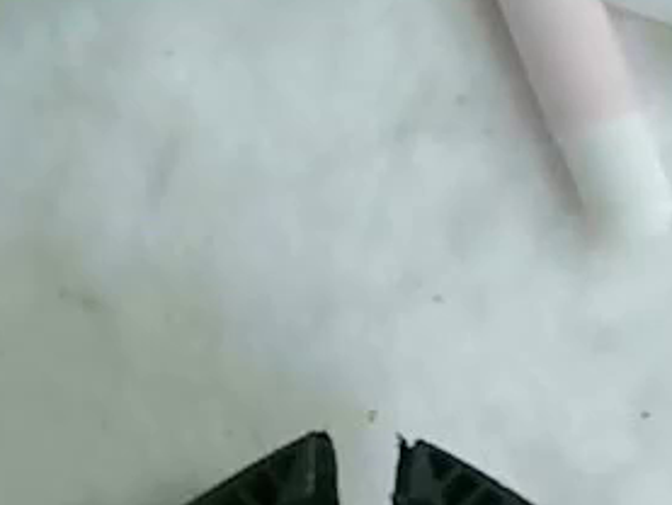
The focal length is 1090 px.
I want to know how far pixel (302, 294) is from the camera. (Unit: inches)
The depth is 6.3 in.
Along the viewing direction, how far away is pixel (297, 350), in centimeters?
Somewhere near 15.8 cm.
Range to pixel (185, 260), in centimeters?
15.8 cm.
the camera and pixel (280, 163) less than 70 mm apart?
No
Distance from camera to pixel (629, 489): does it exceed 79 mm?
Yes
